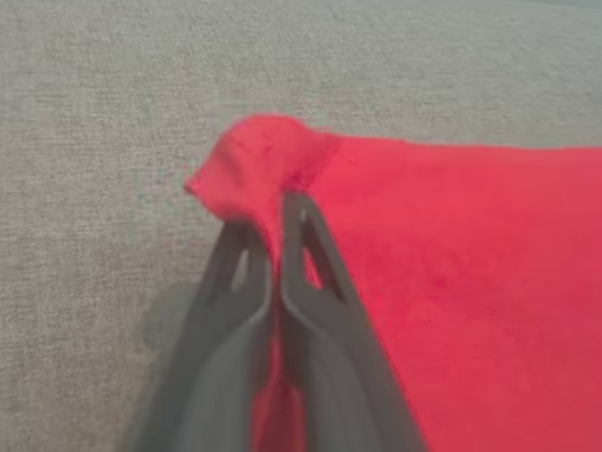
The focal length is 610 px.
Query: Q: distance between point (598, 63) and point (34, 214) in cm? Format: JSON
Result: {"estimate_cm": 31.4}
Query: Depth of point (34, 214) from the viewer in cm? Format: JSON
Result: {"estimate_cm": 17.7}
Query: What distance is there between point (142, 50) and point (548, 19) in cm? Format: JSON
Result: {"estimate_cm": 25.3}
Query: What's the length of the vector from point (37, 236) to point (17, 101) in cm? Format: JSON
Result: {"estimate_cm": 5.2}
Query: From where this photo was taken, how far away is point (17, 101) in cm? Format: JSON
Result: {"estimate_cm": 19.4}
